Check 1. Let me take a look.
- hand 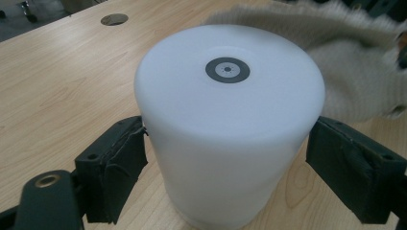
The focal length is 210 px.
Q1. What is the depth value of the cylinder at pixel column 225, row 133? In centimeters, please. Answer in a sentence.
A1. By my estimate, the cylinder at pixel column 225, row 133 is 6.3 cm from the camera.

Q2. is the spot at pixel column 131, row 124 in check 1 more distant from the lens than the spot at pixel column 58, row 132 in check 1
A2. no

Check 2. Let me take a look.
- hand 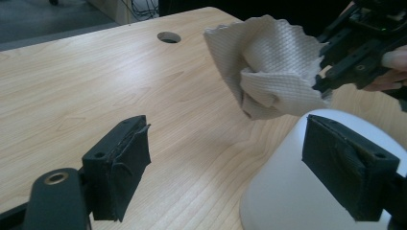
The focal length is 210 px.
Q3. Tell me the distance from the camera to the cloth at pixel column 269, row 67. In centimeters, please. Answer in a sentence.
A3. From where the picture was taken, the cloth at pixel column 269, row 67 is about 19.5 cm away.

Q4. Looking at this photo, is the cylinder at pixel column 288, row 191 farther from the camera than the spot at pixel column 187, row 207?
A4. no

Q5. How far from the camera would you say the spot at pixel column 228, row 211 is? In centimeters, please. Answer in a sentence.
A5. The distance from the camera to the spot at pixel column 228, row 211 is 20.9 cm.

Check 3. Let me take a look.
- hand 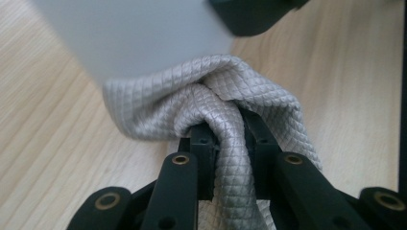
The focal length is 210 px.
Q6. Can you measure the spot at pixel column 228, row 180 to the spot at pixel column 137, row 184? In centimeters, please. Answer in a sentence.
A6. The straight-line distance between the spot at pixel column 228, row 180 and the spot at pixel column 137, row 184 is 7.9 cm.

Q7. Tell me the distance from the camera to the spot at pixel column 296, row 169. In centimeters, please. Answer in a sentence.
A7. The image puts the spot at pixel column 296, row 169 at a depth of 6.5 cm.

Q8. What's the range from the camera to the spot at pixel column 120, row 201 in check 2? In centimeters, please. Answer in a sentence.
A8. From where the picture was taken, the spot at pixel column 120, row 201 in check 2 is about 7.0 cm away.

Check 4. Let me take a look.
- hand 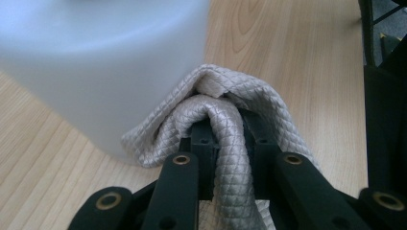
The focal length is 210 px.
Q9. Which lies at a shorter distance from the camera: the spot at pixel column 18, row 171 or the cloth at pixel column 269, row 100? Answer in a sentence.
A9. Of the spot at pixel column 18, row 171 and the cloth at pixel column 269, row 100, nearest the camera position is the cloth at pixel column 269, row 100.

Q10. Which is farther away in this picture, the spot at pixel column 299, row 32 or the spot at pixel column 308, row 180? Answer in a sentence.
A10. Of the spot at pixel column 299, row 32 and the spot at pixel column 308, row 180, the one farther from the camera is the spot at pixel column 299, row 32.

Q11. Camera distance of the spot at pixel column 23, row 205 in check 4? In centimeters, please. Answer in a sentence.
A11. Along the camera's viewing axis, the spot at pixel column 23, row 205 in check 4 is 13.8 cm out.

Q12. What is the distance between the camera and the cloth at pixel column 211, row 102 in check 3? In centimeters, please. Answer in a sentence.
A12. Looking through the camera, the cloth at pixel column 211, row 102 in check 3 is about 9.2 cm away.

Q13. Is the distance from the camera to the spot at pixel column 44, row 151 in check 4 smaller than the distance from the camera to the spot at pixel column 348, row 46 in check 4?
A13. yes

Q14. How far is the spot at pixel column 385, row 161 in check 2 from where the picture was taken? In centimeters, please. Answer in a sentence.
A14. The image puts the spot at pixel column 385, row 161 in check 2 at a depth of 6.1 cm.

